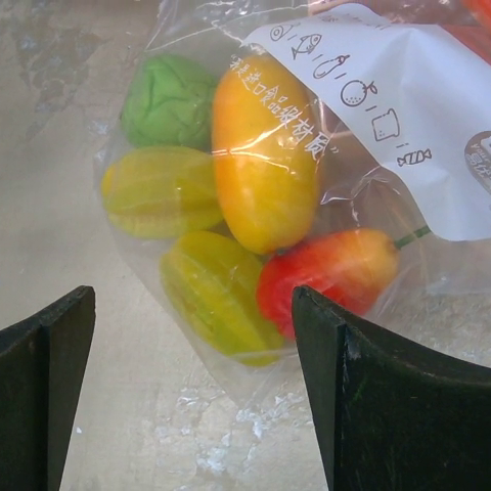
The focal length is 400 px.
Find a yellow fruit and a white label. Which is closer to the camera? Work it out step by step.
Yellow fruit: at (159, 191), depth ≈ 25.3 cm
White label: at (421, 101), depth ≈ 13.6 cm
Compare the depths: 13.6 < 25.3
Closer to the camera: white label
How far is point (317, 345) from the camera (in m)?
0.12
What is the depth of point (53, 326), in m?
0.11
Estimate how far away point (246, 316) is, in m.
0.23
